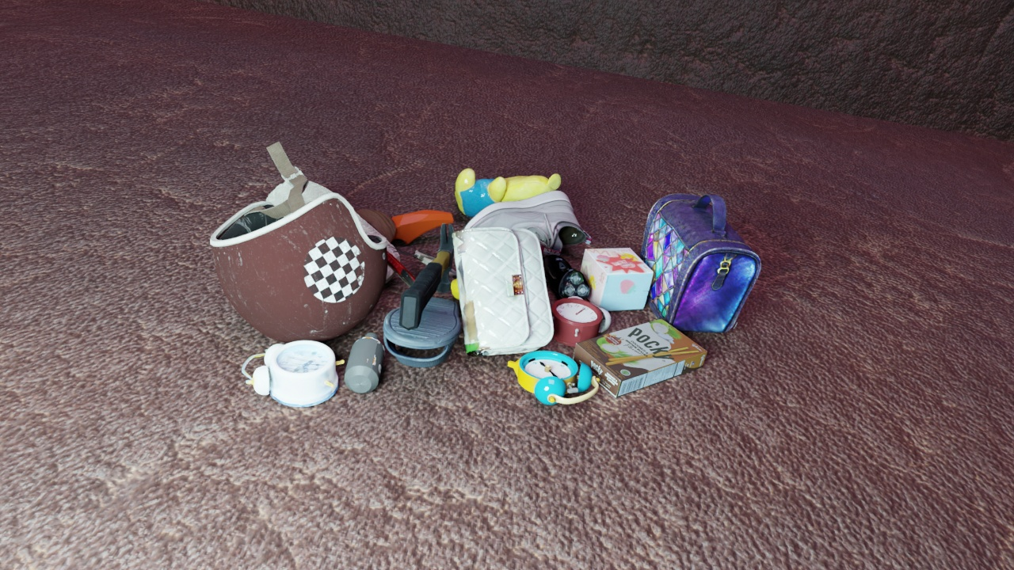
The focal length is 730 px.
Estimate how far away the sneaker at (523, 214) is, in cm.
137.4
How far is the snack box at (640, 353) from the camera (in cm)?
111.9
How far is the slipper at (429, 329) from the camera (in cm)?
104.5
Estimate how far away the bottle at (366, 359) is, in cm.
99.3
